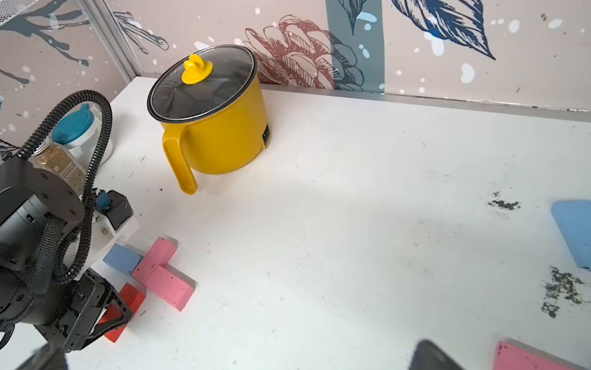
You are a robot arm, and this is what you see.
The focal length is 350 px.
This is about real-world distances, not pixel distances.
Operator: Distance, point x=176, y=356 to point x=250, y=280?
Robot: Approximately 11.3 centimetres
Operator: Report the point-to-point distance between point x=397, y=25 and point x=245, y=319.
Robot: Approximately 42.9 centimetres
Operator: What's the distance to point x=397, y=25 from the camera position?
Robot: Approximately 52.1 centimetres
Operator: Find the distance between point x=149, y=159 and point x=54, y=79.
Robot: Approximately 33.8 centimetres
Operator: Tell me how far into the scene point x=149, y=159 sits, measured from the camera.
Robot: Approximately 59.6 centimetres
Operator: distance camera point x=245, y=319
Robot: Approximately 39.4 centimetres
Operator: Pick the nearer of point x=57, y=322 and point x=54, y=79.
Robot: Point x=57, y=322
